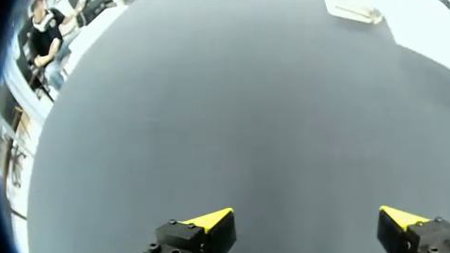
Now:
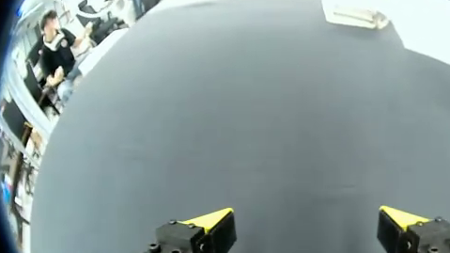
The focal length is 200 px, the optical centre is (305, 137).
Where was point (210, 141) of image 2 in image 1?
[234, 118]
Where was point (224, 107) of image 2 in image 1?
[243, 88]
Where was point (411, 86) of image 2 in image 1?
[400, 79]
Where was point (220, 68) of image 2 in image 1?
[234, 51]
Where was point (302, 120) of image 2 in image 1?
[313, 102]
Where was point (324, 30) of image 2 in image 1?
[322, 21]
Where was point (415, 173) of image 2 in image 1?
[404, 150]
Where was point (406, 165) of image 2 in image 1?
[397, 143]
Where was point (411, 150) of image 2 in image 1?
[401, 132]
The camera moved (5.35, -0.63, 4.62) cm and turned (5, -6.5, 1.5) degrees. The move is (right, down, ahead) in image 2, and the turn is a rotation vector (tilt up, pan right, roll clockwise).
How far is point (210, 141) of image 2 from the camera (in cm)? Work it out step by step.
Match in image 1: (234, 118)
Lens distortion: too large to triangulate
Estimated depth ≈ 24.3 cm
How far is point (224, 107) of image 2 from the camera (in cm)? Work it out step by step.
Match in image 1: (243, 88)
Lens distortion: too large to triangulate
Estimated depth ≈ 27.6 cm
